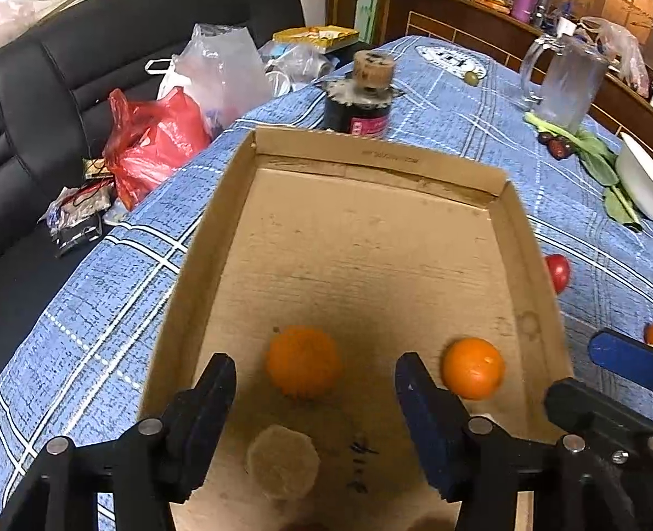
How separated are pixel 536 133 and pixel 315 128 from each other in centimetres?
31.2

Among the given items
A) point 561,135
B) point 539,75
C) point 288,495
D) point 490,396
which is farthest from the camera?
point 539,75

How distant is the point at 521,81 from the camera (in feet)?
1.178

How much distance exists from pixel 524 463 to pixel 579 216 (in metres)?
0.311

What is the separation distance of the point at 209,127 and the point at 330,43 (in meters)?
0.511

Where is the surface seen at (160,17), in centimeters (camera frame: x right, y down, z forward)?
(-46.3, -70.9, 68.4)

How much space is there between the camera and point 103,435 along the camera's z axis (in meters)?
0.127

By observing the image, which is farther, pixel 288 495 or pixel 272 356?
pixel 272 356

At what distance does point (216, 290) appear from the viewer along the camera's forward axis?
0.188 m

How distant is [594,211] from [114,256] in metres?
0.453

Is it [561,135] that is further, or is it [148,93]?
[148,93]

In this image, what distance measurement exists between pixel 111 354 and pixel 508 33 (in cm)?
112.4

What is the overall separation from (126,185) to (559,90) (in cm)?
75.8

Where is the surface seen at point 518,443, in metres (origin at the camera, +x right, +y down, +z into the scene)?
(0.050, 0.045, 0.067)

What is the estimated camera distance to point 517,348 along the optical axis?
0.190 metres

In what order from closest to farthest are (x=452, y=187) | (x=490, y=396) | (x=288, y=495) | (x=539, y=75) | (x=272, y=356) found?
(x=288, y=495), (x=272, y=356), (x=490, y=396), (x=452, y=187), (x=539, y=75)

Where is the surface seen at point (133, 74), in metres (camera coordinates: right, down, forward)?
(-0.519, -0.524, 0.705)

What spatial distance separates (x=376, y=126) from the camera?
0.263 meters

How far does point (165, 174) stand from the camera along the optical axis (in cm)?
54.9

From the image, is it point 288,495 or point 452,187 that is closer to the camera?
point 288,495

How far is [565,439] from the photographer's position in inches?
2.46

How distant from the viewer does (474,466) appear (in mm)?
63

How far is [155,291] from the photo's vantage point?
0.596 feet
